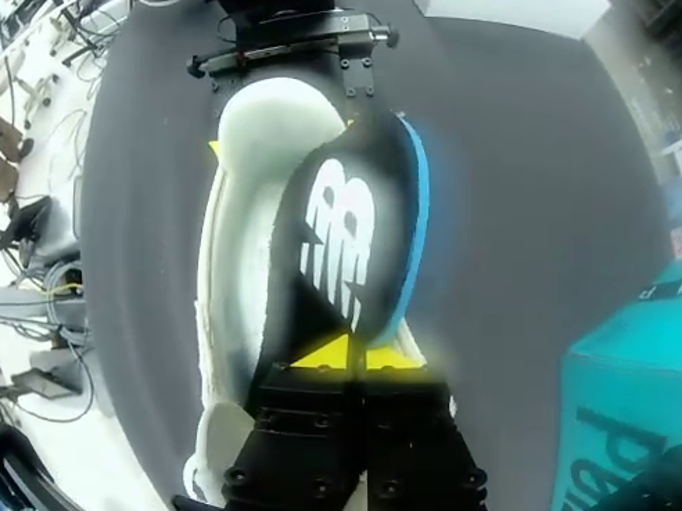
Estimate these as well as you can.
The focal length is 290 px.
The distance from the camera to the surface at [282, 10] comes out to 5.1 inches.
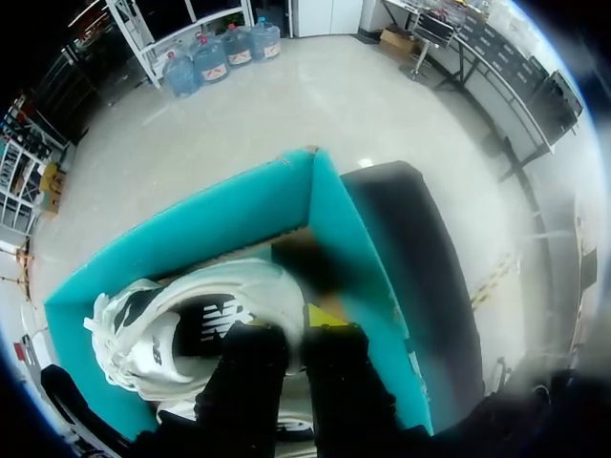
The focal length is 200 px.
The distance from the camera to the shoebox at [221, 215] comes out to 5.4 inches.
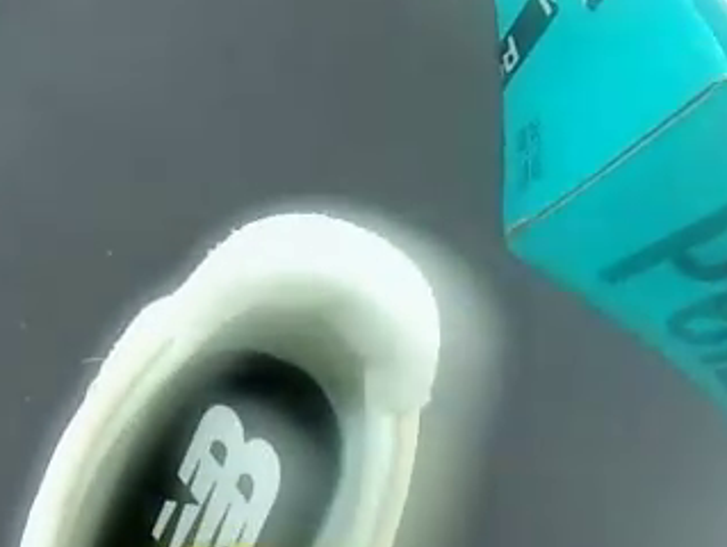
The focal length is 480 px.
The distance from the camera to the surface at [507, 87] comes out to 11.7 inches.
